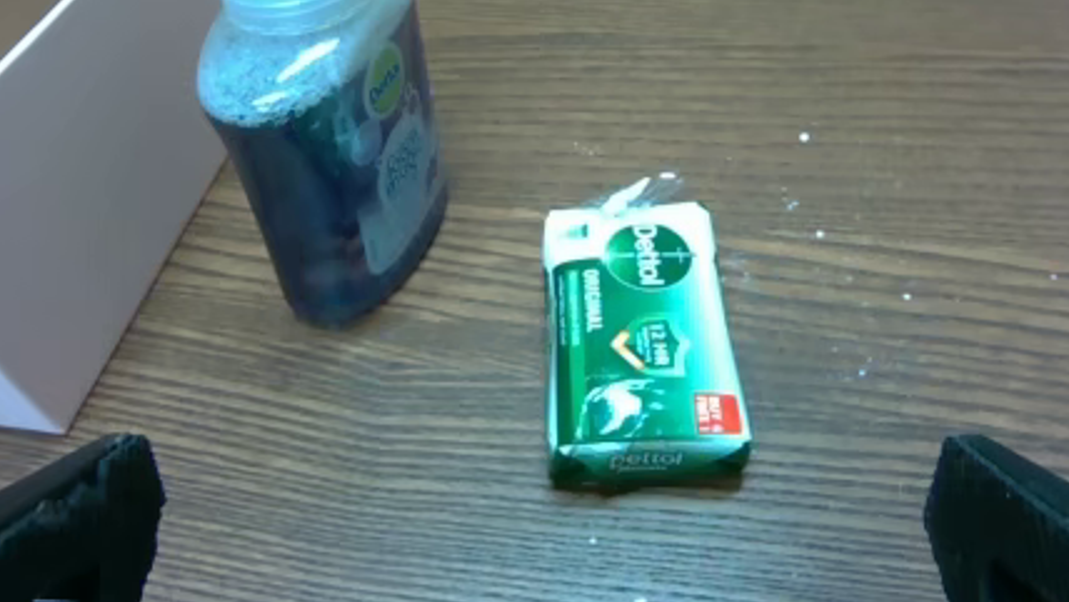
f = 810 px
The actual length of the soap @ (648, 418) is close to 8.7 cm.
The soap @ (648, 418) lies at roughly 22.0 cm from the camera.
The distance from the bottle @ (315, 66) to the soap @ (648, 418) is 13.2 cm.
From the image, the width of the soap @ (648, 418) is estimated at 5.1 cm.
